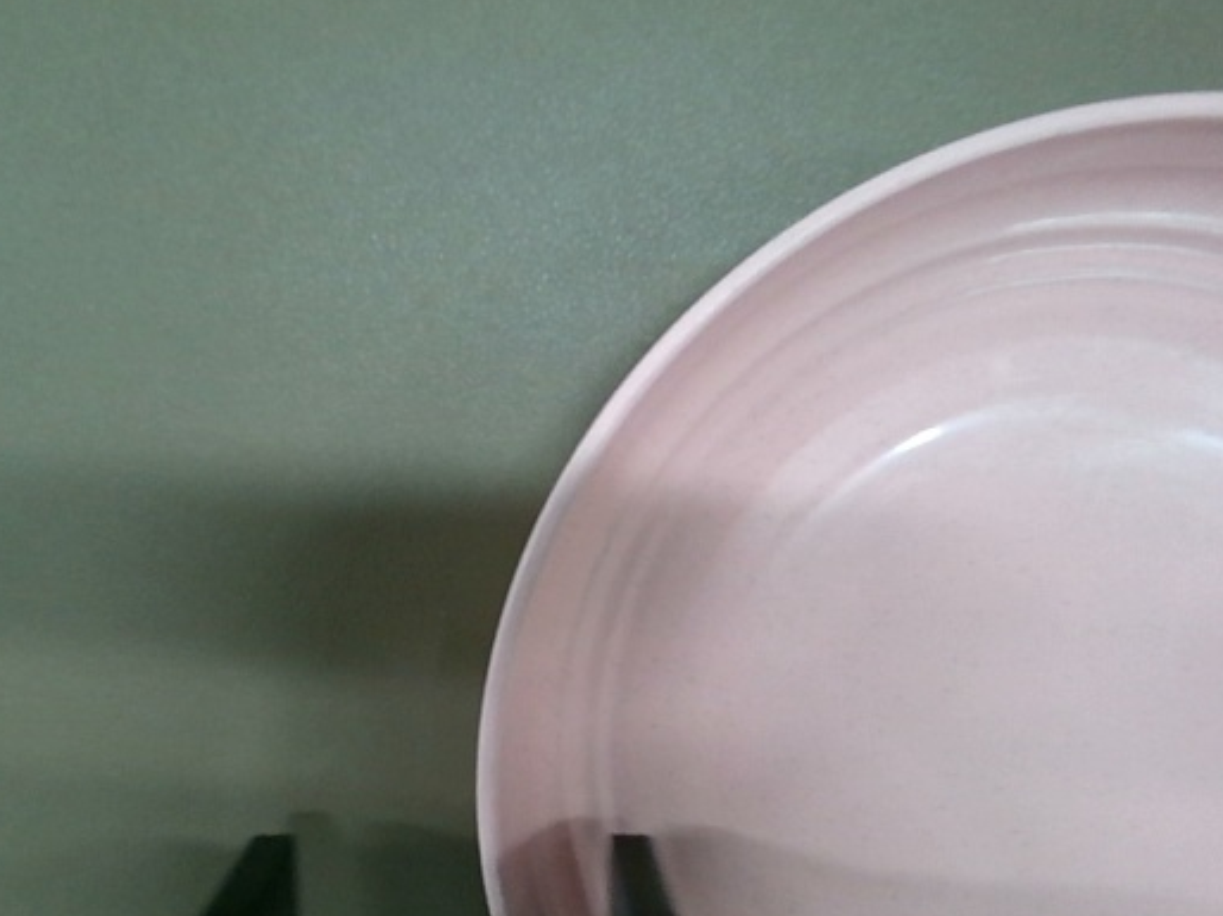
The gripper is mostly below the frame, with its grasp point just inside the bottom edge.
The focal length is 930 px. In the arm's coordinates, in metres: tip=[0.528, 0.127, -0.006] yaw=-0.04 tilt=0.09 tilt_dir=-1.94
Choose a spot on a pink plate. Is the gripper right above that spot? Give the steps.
Pink plate: at (883, 612)
Where the gripper would land: (449, 882)
Offset right in the image ≈ 0.073 m
Offset up in the image ≈ 0.049 m
Image right, in the arm's axes = (cos(yaw), sin(yaw)) = (cos(-0.04), sin(-0.04)) = (0.999, -0.040)
Image up, in the arm's axes = (-sin(yaw), cos(yaw)) = (0.040, 0.999)
Move = offset right * image right + offset up * image up = 0.073 * (0.999, -0.040) + 0.049 * (0.040, 0.999) = (0.075, 0.046) m
New position = tip + move = (0.528, 0.127) + (0.075, 0.046) = (0.603, 0.173) m
Distance to move = sqrt(0.075^2 + 0.046^2) = 0.088 m
Lined up (within 0.02 m)? 0.088 >= 0.02, so no
